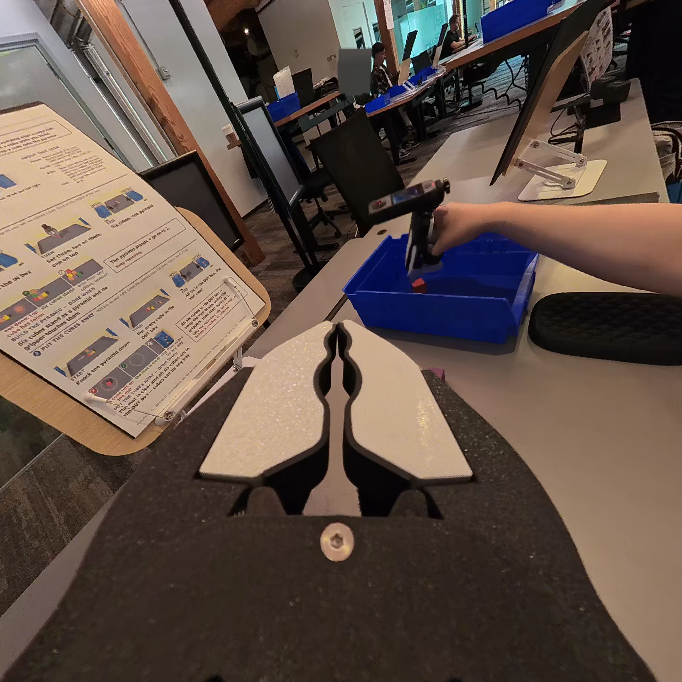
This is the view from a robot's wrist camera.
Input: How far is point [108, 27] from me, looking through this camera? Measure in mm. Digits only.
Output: 2020
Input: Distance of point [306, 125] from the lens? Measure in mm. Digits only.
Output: 2208
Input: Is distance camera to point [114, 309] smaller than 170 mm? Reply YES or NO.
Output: NO
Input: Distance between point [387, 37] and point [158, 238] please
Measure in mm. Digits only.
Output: 6680
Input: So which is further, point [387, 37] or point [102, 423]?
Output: point [387, 37]
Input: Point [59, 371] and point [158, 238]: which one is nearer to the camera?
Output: point [59, 371]
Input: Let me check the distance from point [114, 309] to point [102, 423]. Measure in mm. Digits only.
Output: 149
